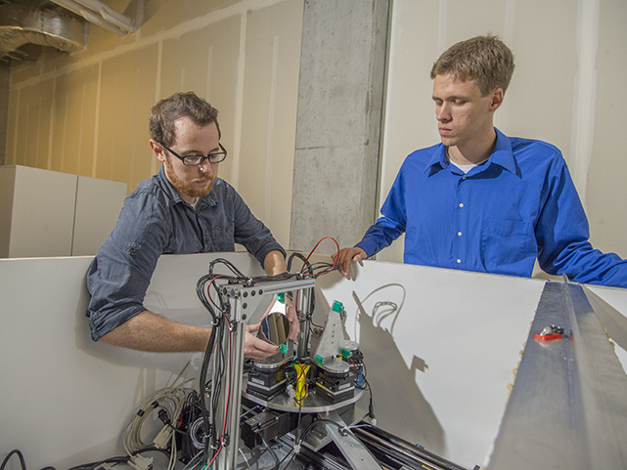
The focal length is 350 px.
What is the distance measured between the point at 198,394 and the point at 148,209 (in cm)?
78

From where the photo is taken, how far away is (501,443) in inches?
9.6

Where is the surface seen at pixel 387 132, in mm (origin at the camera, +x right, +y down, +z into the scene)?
(504, -698, 2354)

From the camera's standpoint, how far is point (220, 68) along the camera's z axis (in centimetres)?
326

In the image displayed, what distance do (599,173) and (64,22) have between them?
17.0 feet

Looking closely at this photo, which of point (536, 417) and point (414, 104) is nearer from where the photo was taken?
point (536, 417)

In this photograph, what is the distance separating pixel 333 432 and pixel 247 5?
339 cm

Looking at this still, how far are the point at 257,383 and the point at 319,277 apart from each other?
589 mm

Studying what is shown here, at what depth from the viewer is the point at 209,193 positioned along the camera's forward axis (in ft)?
5.29

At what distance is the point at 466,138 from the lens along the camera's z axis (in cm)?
134

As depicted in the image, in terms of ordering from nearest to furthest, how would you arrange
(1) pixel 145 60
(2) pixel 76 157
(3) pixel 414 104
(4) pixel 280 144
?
1. (3) pixel 414 104
2. (4) pixel 280 144
3. (1) pixel 145 60
4. (2) pixel 76 157

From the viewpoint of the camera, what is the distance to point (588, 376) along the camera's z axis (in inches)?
14.2

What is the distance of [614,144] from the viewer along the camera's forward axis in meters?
1.76

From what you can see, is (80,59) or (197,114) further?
(80,59)

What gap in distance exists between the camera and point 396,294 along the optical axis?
131 centimetres

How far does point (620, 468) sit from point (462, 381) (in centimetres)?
104

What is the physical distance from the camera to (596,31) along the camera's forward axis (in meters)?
1.77

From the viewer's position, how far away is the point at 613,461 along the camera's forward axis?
0.23 m

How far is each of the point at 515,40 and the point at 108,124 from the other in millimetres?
4299

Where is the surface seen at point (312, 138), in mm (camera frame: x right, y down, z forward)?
(-8, -702, 2502)

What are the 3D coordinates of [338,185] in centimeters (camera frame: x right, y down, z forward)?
(17, -34, 235)

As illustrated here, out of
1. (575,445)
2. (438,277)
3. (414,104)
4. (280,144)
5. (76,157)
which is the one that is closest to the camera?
(575,445)

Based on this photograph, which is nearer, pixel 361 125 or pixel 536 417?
pixel 536 417
